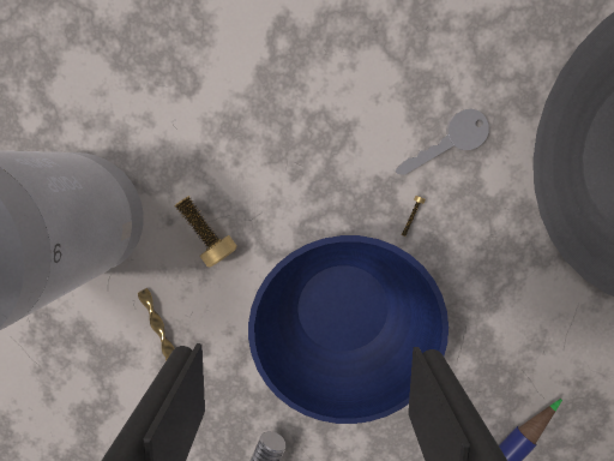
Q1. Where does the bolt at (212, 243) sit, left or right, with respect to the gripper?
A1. Left

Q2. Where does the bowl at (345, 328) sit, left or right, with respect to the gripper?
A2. Right

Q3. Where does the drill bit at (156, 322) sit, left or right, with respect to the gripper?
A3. Left

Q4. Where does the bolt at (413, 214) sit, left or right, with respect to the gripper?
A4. Right

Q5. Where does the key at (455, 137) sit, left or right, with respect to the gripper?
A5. Right

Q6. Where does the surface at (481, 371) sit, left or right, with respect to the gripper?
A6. Right

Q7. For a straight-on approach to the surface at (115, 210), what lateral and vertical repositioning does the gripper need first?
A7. 3.6 inches to the left and 1.2 inches up

